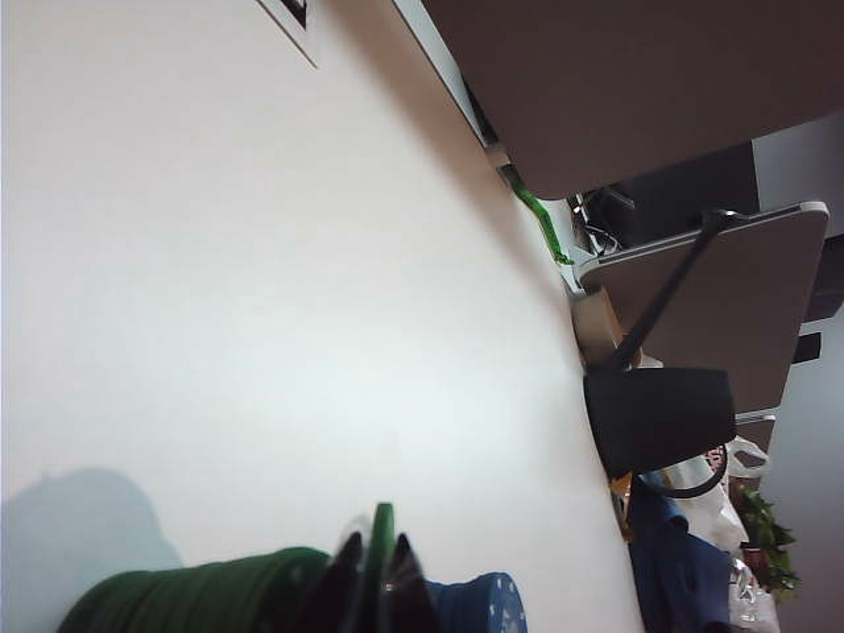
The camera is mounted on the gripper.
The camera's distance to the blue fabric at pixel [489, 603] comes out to 0.193 m.
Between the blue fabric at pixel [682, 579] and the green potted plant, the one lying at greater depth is the green potted plant.
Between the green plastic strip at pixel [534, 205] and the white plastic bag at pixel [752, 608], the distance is 0.798 m.
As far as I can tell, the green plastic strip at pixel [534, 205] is 0.749 m from the camera.
